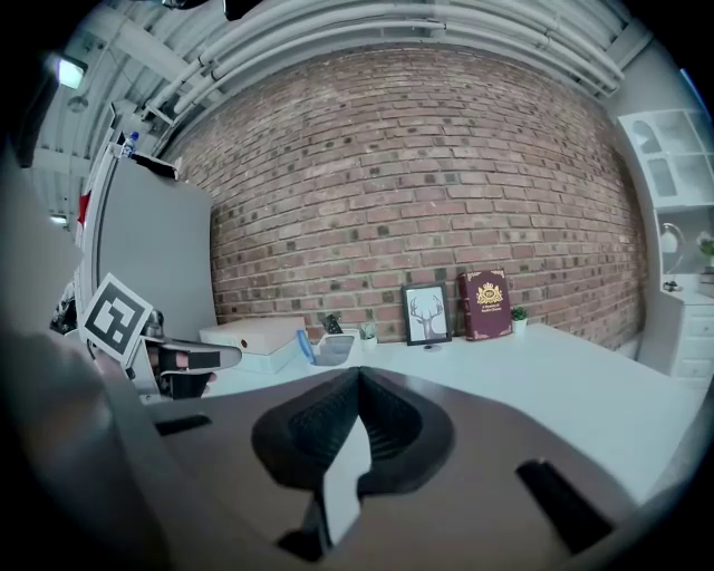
- From the viewpoint of this shot, is the container at 331,348 under 30 cm away? (yes/no)
- no
- Can you tell if the spot at 415,317 is more than 100 cm away from the camera? (yes/no)
- no
- Give me the range from the camera to the spot at 339,136.
- about 57.5 cm
